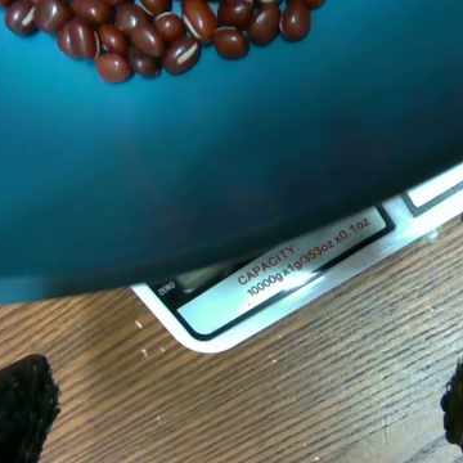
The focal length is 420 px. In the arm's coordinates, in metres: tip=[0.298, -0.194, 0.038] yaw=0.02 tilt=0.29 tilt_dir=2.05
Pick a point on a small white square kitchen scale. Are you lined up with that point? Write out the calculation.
Small white square kitchen scale: at (223, 301)
Going straight down, the gripper lands at: (270, 325)
Offset right in the picture ≈ -0.014 m
Offset up in the picture ≈ 0.007 m
Picture right, in the arm's axes = (cos(yaw), sin(yaw)) = (cos(0.02), sin(0.02)) = (1.000, 0.020)
Picture up, in the arm's axes = (-sin(yaw), cos(yaw)) = (-0.020, 1.000)
Move = offset right × picture right + offset up × picture up = -0.014 × (1.000, 0.020) + 0.007 × (-0.020, 1.000) = (-0.014, 0.007) m
New position = tip + move = (0.298, -0.194) + (-0.014, 0.007) = (0.284, -0.187) m
Length of the move = √((-0.014)² + 0.007²) = 0.016 m
Lined up (within 0.02 m)? 0.016 < 0.02, so yes
